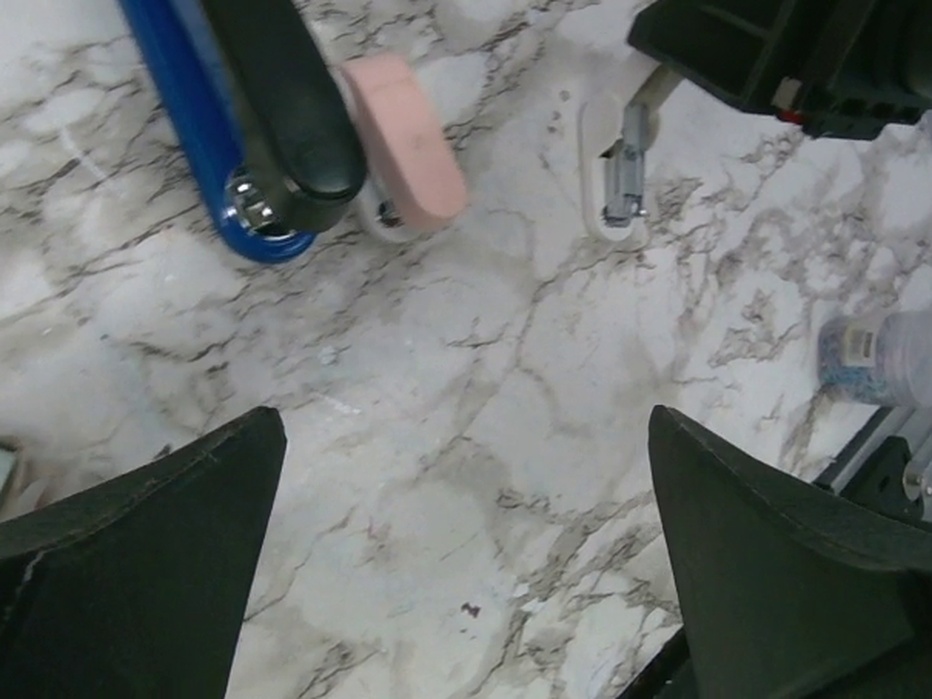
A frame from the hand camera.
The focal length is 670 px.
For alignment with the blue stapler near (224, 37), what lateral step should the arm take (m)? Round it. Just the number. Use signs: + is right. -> -0.06
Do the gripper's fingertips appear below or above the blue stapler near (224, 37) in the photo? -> below
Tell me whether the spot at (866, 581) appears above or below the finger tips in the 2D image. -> below
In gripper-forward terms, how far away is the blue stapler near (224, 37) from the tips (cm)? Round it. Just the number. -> 9
